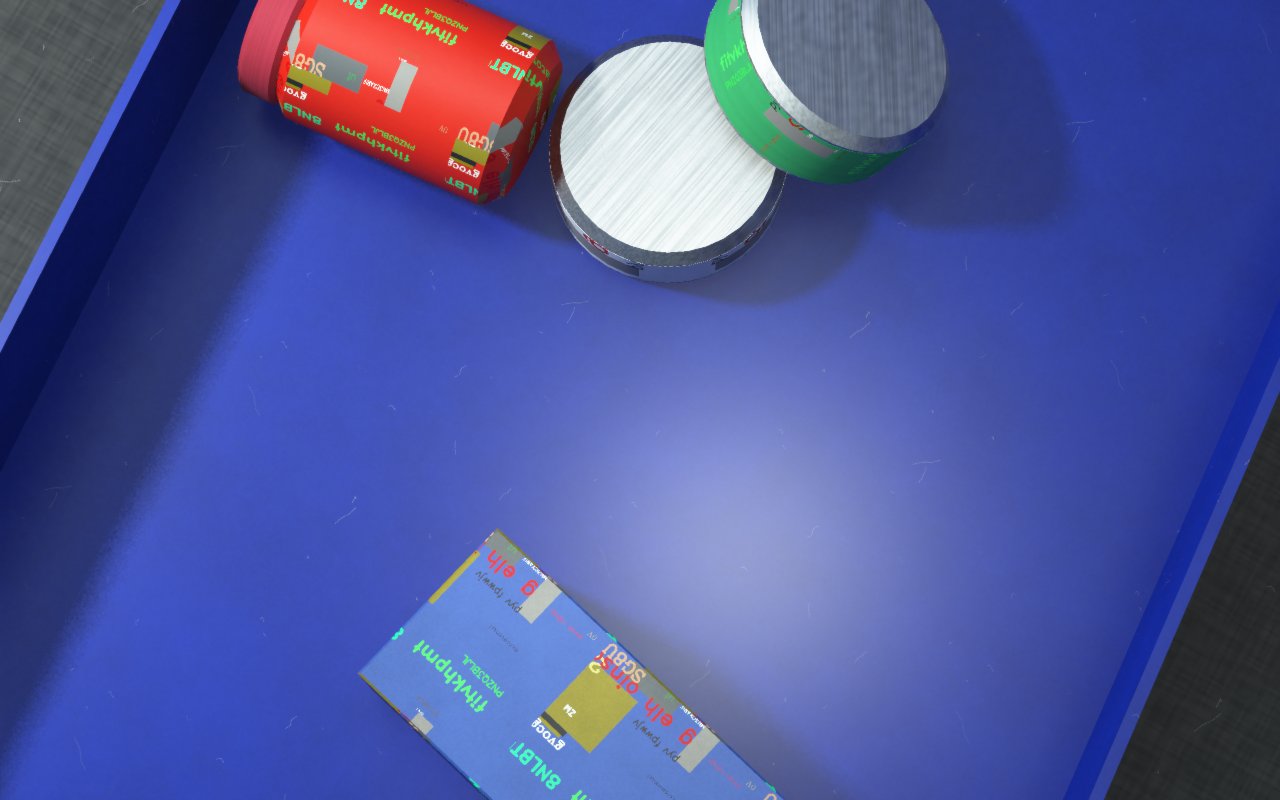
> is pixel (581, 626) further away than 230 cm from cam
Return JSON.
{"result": false}
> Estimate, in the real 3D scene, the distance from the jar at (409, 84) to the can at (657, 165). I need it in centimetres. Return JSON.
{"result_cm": 9.3}
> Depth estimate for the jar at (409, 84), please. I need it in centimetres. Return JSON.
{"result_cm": 104.9}
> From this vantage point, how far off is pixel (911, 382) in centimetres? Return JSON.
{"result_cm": 109.3}
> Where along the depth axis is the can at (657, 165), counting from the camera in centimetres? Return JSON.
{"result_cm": 107.2}
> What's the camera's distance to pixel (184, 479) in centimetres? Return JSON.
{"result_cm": 108.6}
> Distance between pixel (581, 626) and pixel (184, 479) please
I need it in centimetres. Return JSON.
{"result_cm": 17.2}
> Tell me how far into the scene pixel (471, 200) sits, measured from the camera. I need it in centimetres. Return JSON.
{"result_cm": 107.4}
